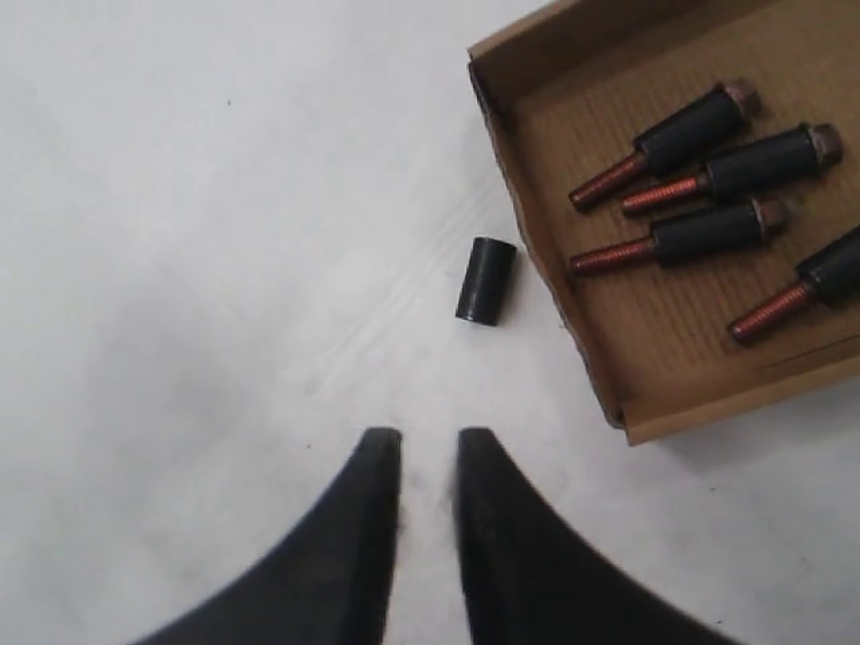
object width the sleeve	1.9 centimetres.
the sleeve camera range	26.0 centimetres.
